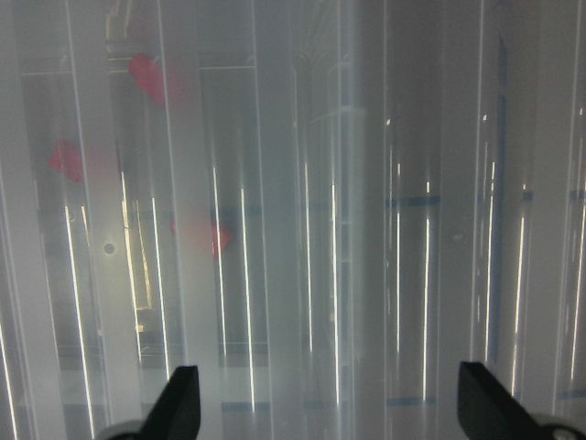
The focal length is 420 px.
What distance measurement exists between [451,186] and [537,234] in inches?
4.46

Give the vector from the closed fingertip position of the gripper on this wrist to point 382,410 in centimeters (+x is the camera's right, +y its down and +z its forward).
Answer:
(9.0, 17.2, 34.9)

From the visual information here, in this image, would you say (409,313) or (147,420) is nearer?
(147,420)

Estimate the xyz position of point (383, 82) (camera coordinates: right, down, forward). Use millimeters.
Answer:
(90, -143, 453)

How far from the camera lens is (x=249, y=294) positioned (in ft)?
1.575

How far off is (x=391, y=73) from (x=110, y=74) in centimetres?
29.4

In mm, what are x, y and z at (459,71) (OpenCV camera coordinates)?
(171, -155, 450)

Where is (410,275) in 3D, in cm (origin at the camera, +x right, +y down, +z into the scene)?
(12.8, 6.7, 48.4)

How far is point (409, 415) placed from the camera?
1.672 ft

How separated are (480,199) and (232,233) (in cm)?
27.8

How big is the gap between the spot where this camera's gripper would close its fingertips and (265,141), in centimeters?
33.1

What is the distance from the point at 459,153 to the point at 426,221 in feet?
0.269

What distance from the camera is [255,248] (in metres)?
0.472

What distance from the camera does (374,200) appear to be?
1.549 ft

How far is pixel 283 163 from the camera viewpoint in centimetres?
46.1

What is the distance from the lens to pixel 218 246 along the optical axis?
1.542 ft

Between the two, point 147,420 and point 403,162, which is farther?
point 403,162

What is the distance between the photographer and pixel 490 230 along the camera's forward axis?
476 millimetres

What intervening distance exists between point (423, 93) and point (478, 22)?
91 mm

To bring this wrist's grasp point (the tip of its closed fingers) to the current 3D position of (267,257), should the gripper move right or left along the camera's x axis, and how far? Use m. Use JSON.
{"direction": "left", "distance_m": 0.045}

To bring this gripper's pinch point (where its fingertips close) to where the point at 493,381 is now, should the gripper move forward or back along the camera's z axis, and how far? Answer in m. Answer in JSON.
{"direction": "back", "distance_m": 0.033}

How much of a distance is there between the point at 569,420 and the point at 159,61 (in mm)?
626

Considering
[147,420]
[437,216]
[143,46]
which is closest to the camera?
[147,420]

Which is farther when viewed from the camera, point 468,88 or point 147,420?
point 468,88

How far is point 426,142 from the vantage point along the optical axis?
46.2cm

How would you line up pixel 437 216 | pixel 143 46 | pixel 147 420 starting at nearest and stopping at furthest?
pixel 147 420 < pixel 143 46 < pixel 437 216

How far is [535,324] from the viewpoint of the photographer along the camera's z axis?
49.2 centimetres
